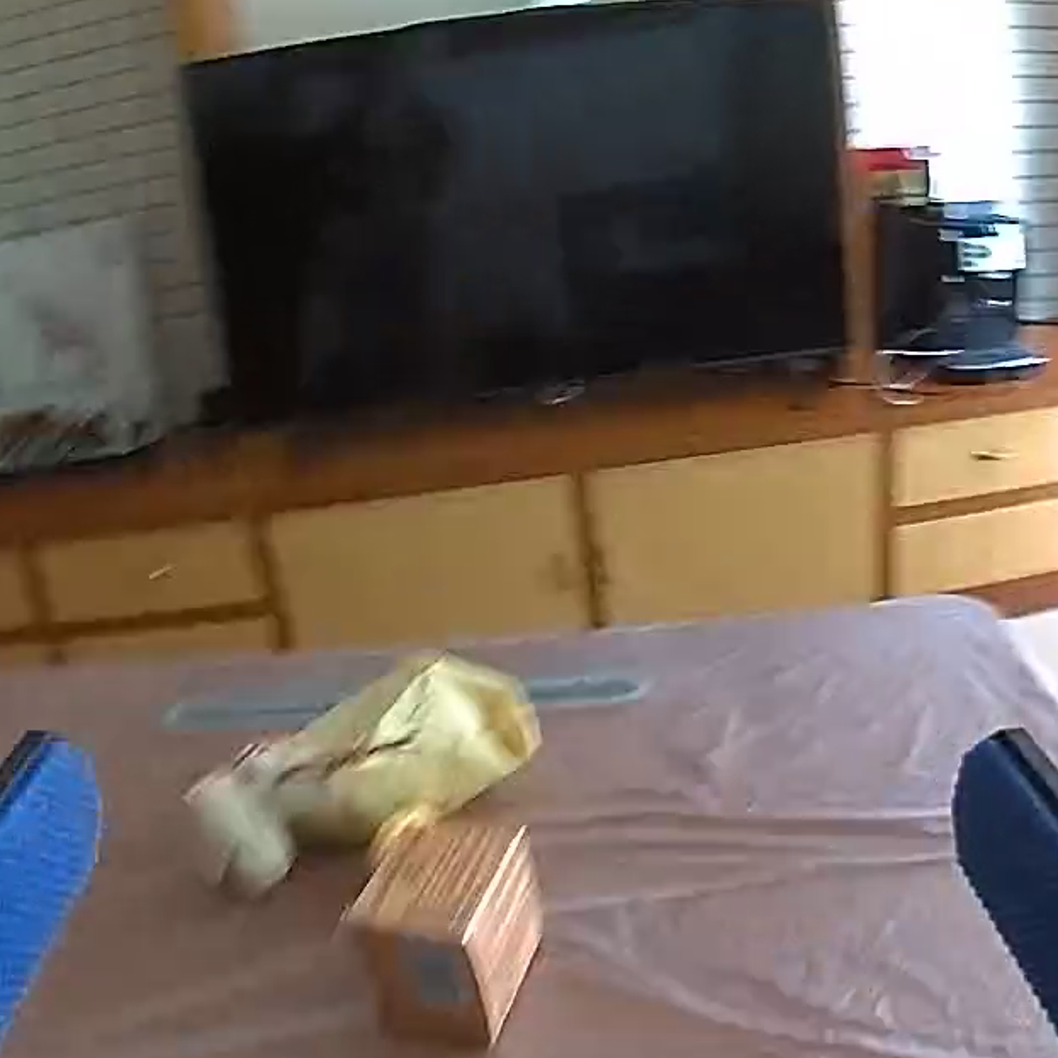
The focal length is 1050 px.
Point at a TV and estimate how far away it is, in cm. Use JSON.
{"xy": [518, 202], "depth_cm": 187.1}
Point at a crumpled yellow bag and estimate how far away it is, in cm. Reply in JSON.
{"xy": [425, 746], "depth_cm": 43.8}
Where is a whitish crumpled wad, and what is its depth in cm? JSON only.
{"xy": [247, 834], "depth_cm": 40.5}
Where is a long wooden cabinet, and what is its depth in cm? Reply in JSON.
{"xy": [586, 542], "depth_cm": 187.1}
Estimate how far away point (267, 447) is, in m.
2.066
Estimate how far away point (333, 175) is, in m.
1.821
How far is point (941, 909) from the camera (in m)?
0.362
